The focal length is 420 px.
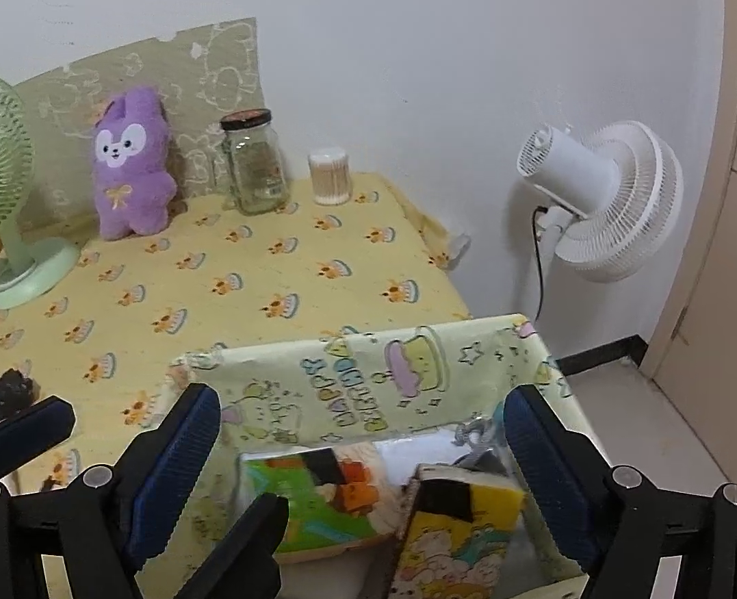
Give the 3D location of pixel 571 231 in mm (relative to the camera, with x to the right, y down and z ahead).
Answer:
(340, -110, 643)

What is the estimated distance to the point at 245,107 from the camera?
586 mm

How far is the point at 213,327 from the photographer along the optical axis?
37.9 cm

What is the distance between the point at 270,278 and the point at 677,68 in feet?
3.17

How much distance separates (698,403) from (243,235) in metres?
1.26

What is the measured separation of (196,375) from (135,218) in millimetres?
429

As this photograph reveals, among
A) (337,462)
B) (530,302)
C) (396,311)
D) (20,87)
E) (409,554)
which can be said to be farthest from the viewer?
(530,302)

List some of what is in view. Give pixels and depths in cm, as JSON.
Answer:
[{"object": "cartoon sponge pack", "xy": [453, 548], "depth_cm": 15.8}, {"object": "green-printed tissue pack", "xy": [308, 507], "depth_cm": 18.0}, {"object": "pale yellow cartoon-print fabric box", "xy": [364, 391], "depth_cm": 22.9}]

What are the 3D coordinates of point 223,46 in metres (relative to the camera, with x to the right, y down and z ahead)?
(-0.216, -0.376, 0.521)

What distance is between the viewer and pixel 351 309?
0.39 m

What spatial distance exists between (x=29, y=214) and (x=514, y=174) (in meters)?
0.92

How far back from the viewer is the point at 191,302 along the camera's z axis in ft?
1.36

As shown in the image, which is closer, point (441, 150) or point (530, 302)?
point (441, 150)

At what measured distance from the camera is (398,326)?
36.6 cm

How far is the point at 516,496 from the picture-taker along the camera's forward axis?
160 millimetres

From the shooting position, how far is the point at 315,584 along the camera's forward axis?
170 mm

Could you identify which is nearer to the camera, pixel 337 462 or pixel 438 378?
pixel 337 462

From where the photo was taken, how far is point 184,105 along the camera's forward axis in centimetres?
55.9
